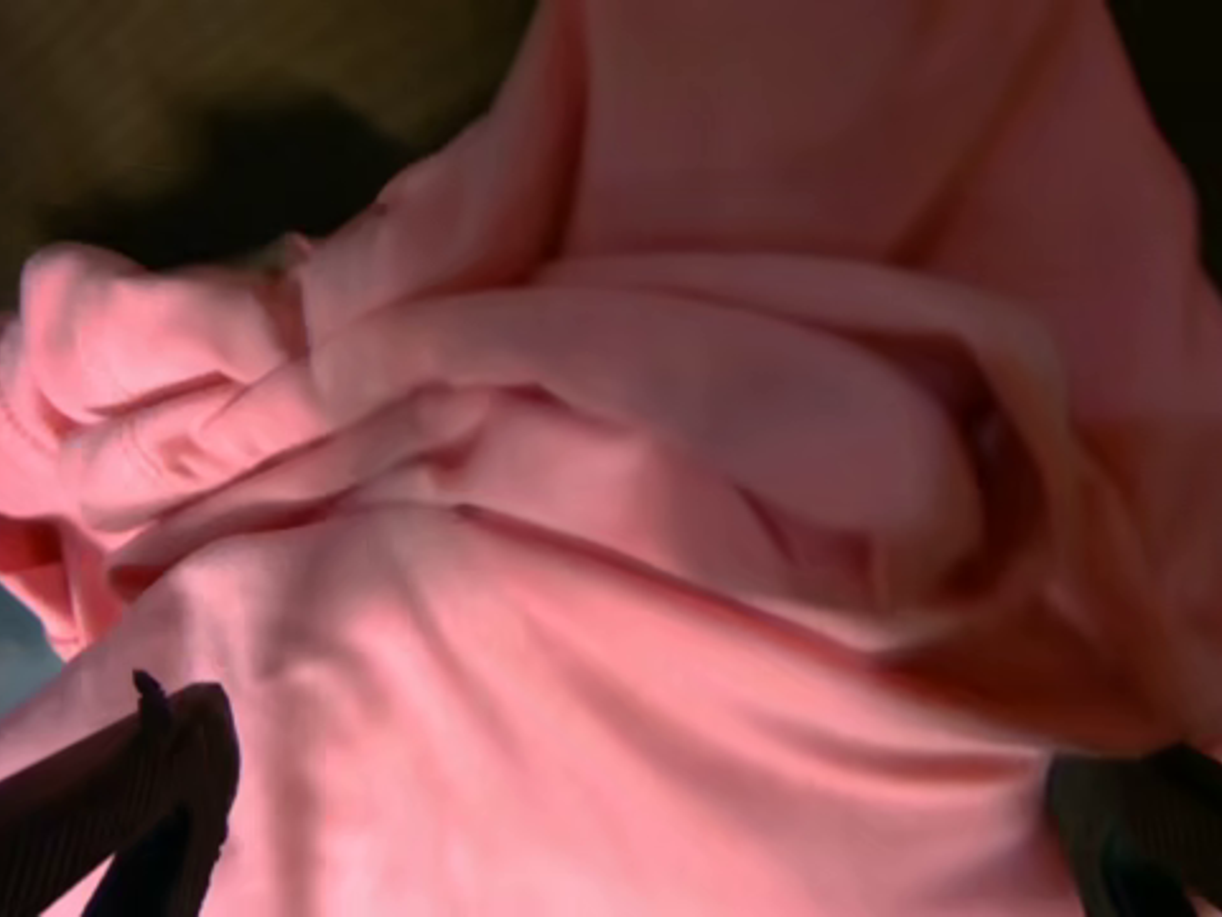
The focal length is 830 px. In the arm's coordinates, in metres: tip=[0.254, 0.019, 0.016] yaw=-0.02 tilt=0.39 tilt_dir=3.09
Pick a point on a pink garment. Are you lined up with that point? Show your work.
Pink garment: pixel (678, 513)
Spot straight below the gripper: (669, 710)
Offset right in the image ≈ -0.001 m
Offset up in the image ≈ 0.027 m
Image right, in the arm's axes = (cos(yaw), sin(yaw)) = (cos(-0.02), sin(-0.02)) = (1.000, -0.020)
Image up, in the arm's axes = (-sin(yaw), cos(yaw)) = (0.020, 1.000)
Move = offset right * image right + offset up * image up = -0.001 * (1.000, -0.020) + 0.027 * (0.020, 1.000) = (0.000, 0.027) m
New position = tip + move = (0.254, 0.019) + (0.000, 0.027) = (0.254, 0.046) m
Length of the move = sqrt(0.000^2 + 0.027^2) = 0.027 m
Lined up (within 0.02 m)? 0.027 >= 0.02, so no
